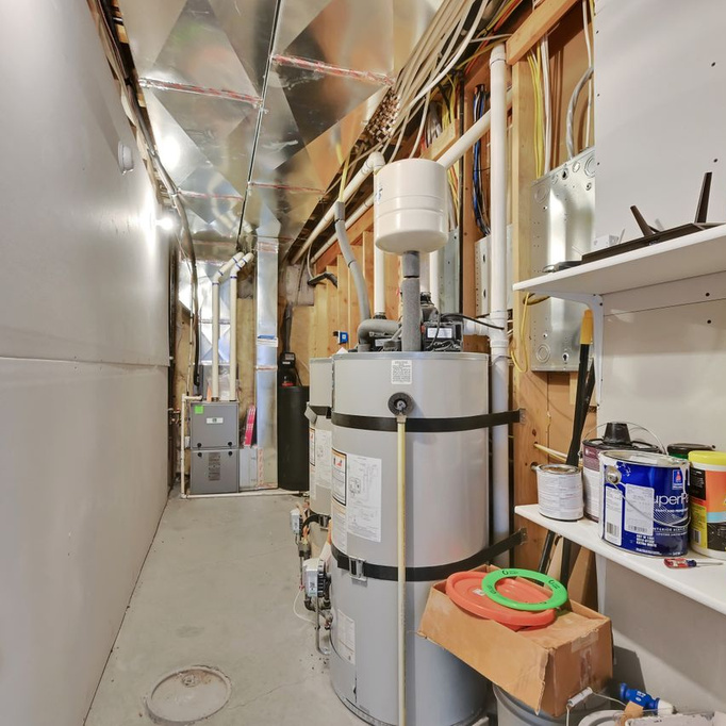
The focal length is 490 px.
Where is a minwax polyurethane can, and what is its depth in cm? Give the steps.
Position in the image: (712, 501)
Endpoints: (712, 451), (712, 556)
Apparent size = 556 - 451 = 105 px
Physical size ≈ 19.4 cm
Distance from the camera = focal length * physical size / apparent size = 490 * 19.4 / 105 = 90.5 cm
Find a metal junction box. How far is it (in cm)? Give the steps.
Position in the image: (555, 247)
Endpoints: (550, 369), (567, 161)
Apparent size = sqrt((567 - 550)^2 + (369 - 161)^2) = 209 px
Physical size ≈ 61.5 cm
Distance from the camera = focal length * physical size / apparent size = 490 * 61.5 / 209 = 144.2 cm
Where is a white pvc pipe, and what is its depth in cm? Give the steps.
Position in the image: (500, 292)
Endpoints: (495, 48), (500, 562)
Apparent size = sqrt((500 - 495)^2 + (562 - 48)^2) = 514 px
Physical size ≈ 161.0 cm
Distance from the camera = focal length * physical size / apparent size = 490 * 161.0 / 514 = 153.5 cm
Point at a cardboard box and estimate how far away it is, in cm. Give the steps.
Position in the image: (526, 650)
Endpoints: (422, 625), (611, 671)
Apparent size = sqrt((611 - 422)^2 + (671 - 625)^2) = 195 px
Physical size ≈ 42.5 cm
Distance from the camera = focal length * physical size / apparent size = 490 * 42.5 / 195 = 106.8 cm
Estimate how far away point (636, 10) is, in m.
1.118
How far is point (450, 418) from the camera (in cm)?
139.6
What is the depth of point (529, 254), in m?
1.548
